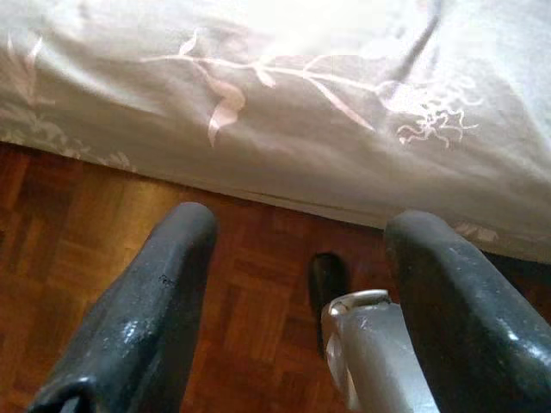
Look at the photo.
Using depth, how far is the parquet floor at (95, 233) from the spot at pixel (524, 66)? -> The distance is about 29.6 inches.
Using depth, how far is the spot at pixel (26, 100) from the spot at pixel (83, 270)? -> The distance is about 19.0 inches.
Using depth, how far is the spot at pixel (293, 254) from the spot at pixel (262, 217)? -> The distance is about 3.8 inches.
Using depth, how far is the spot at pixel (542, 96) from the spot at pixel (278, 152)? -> The distance is about 7.9 inches.
